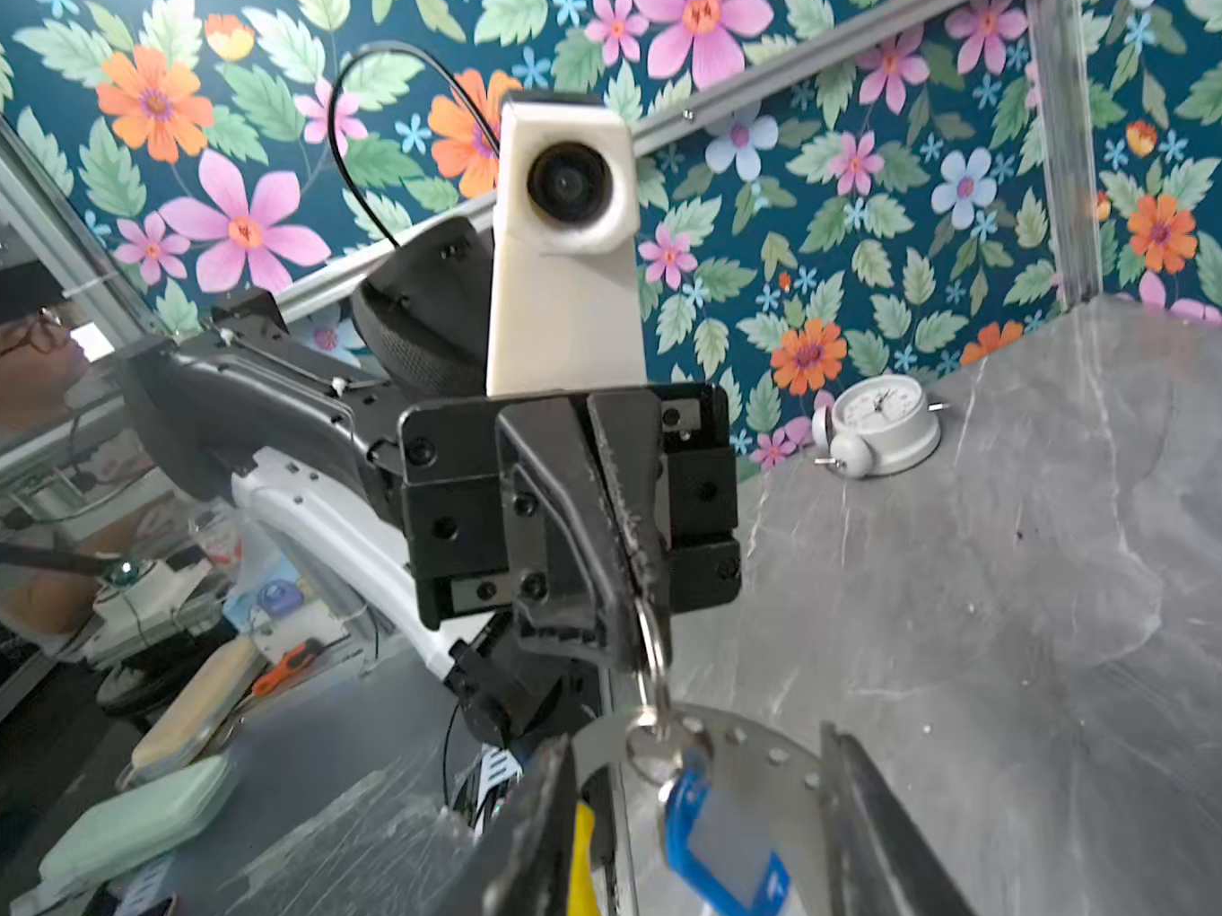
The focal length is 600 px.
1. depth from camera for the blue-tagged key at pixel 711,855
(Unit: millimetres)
Estimated at 116 millimetres.
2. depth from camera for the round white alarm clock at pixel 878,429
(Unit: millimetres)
Estimated at 642 millimetres.
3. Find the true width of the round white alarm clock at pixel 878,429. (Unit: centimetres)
Looks like 13.1 centimetres.
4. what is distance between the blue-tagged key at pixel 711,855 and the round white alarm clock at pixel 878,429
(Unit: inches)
That's roughly 22.2 inches.
